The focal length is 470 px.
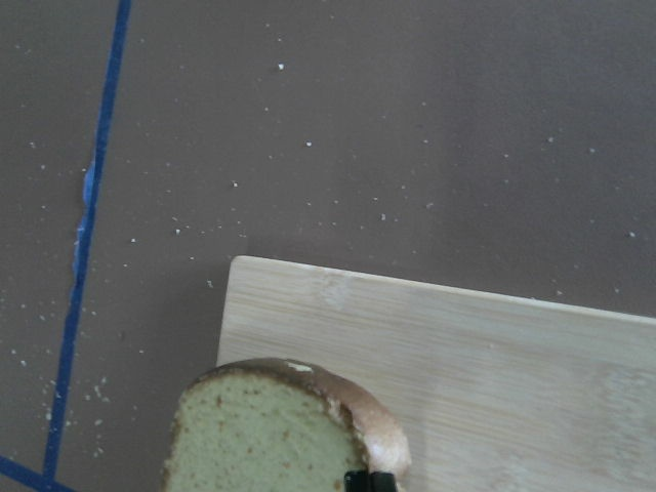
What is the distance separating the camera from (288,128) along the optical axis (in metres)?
0.234

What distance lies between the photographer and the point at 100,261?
27.2 centimetres

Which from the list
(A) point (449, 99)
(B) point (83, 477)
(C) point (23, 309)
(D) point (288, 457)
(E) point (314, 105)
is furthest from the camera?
(C) point (23, 309)

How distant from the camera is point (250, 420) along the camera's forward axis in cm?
16.2

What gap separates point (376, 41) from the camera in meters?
0.220

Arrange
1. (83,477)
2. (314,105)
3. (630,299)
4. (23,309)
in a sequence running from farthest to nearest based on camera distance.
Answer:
(23,309)
(83,477)
(314,105)
(630,299)

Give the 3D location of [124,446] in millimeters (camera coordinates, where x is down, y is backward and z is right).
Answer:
(110, -259, -112)

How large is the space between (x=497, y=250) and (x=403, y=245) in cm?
3.9

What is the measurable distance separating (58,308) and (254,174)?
149 millimetres

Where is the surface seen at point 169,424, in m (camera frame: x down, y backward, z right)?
(0.095, -0.249, -0.084)

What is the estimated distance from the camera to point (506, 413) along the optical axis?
175mm

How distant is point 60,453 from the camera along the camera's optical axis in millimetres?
275

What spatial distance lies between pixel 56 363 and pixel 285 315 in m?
0.163

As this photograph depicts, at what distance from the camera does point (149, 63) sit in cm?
26.8

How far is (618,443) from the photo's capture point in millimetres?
163

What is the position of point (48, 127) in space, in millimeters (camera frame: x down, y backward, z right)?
(-73, -294, -174)

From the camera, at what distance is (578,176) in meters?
0.187

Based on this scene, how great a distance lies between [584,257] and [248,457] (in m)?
0.146

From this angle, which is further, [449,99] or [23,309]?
[23,309]

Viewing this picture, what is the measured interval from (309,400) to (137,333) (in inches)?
5.63

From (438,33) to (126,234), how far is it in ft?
0.634

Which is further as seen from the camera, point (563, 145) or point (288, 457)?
point (563, 145)

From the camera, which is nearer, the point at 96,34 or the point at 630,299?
the point at 630,299
